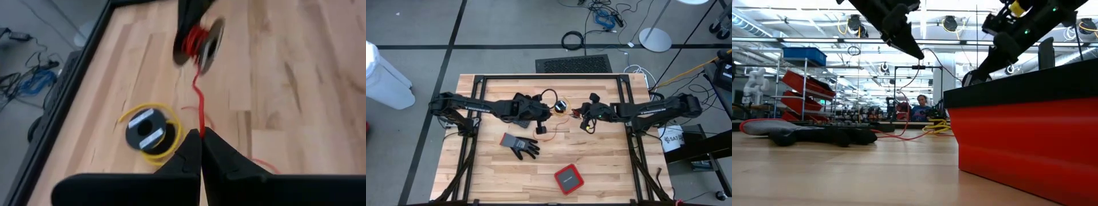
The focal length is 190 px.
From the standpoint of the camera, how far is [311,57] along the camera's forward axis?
0.30m

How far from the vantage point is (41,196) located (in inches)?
12.14

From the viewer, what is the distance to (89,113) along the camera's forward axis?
0.37 metres

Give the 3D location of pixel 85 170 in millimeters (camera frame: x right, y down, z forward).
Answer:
(-168, 111, 310)

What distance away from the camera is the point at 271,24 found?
0.36 meters

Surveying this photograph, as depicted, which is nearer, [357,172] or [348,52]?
[357,172]

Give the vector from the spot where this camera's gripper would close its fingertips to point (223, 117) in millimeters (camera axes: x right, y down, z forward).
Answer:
(52, 0, 185)

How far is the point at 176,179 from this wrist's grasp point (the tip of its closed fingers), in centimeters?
7.6

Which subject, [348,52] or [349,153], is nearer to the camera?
[349,153]

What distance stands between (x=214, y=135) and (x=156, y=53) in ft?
1.11

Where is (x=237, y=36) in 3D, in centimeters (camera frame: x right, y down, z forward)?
(10.4, -13.6, 36.6)

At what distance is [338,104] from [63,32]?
2.40m

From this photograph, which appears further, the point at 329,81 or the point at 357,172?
the point at 329,81

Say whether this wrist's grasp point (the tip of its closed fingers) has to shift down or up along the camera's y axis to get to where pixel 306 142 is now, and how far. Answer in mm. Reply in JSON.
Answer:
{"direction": "down", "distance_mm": 32}

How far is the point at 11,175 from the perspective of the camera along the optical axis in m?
1.28

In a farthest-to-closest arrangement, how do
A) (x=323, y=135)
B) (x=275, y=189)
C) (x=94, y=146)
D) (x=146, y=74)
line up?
(x=146, y=74), (x=94, y=146), (x=323, y=135), (x=275, y=189)

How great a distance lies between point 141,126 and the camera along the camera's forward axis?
0.28 metres

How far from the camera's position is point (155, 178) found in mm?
34

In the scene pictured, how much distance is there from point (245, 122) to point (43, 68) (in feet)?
6.80

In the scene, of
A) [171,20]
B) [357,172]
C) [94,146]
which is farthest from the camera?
[171,20]

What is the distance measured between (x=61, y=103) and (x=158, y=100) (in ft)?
0.67

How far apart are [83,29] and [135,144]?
2033mm

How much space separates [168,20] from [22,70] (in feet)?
6.87

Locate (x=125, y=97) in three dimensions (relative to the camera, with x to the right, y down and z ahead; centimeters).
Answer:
(-11.4, -1.3, 36.1)

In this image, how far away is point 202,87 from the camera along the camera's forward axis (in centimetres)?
33.0

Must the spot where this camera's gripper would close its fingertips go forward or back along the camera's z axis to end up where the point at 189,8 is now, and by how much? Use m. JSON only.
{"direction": "forward", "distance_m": 0.077}

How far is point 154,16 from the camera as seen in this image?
0.46 metres
